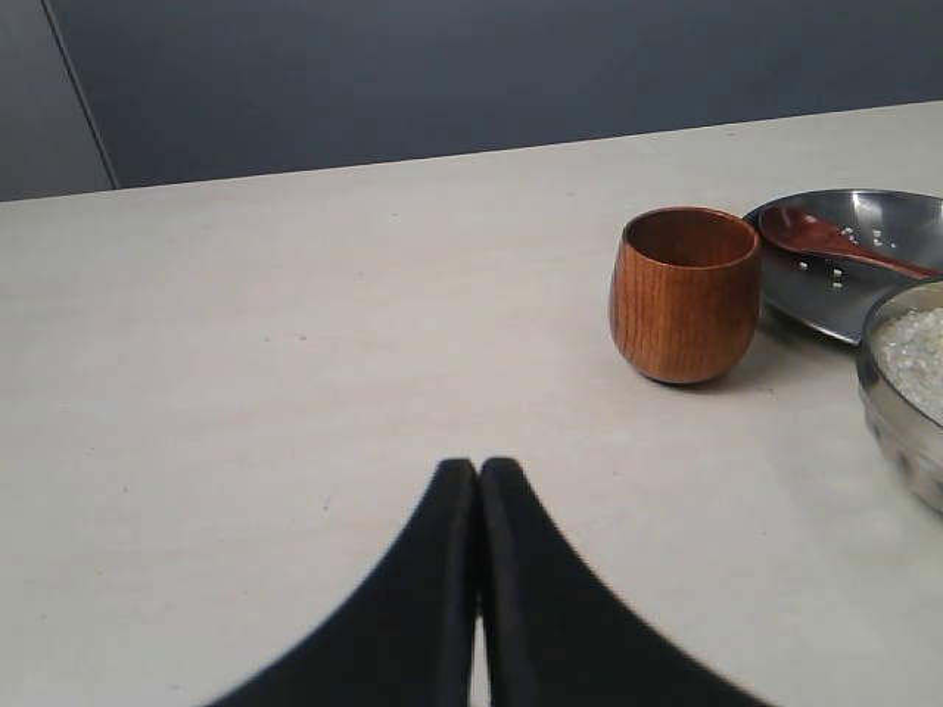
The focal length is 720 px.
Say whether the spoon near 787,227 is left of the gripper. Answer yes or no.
no
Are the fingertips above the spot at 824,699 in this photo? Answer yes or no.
yes
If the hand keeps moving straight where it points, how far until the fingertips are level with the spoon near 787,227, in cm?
roughly 37.4 centimetres
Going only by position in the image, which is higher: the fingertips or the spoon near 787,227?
the spoon near 787,227
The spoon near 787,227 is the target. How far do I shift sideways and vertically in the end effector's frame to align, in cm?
right: 20.9 centimetres, then down: 4.0 centimetres
